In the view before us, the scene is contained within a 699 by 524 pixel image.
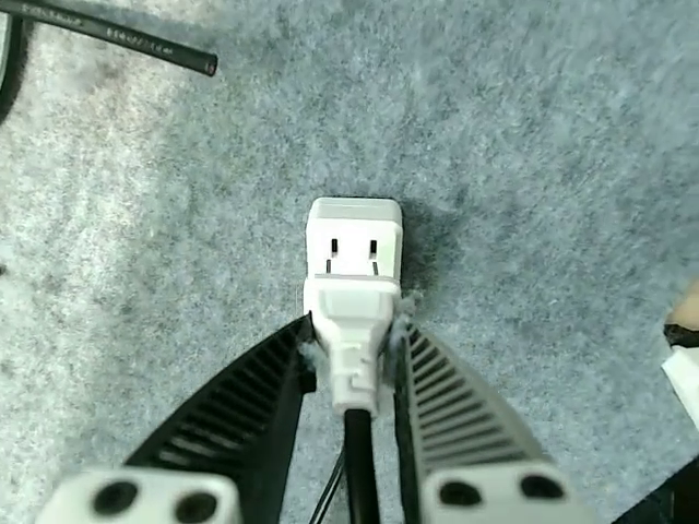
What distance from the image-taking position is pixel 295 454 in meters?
0.219

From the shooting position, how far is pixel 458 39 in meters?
0.142

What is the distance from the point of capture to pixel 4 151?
16.1 centimetres

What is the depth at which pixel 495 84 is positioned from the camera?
5.82 inches

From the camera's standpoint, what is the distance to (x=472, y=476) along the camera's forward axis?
0.076m

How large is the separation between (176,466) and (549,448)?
0.588ft

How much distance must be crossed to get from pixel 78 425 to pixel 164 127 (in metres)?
0.140

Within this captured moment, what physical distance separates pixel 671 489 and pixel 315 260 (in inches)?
7.77

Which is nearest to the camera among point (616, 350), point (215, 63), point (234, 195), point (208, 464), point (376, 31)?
point (208, 464)

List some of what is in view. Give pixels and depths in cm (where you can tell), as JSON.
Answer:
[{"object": "white two-prong plug", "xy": [350, 356], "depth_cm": 11.7}, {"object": "separate black cable", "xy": [109, 38]}, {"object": "grey carpeted worktop", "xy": [546, 163], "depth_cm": 15.8}, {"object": "white socket", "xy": [354, 235], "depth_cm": 14.3}]

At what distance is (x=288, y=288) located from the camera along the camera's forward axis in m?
0.180

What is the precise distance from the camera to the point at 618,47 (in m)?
0.142

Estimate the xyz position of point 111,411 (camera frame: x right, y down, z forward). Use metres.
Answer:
(-0.101, 0.063, 0.210)

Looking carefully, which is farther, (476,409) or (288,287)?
(288,287)

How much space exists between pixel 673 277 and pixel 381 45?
129mm

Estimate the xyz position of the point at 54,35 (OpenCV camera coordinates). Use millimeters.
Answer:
(-87, -67, 145)

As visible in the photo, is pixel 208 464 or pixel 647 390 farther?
pixel 647 390

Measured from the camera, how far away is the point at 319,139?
15.6cm
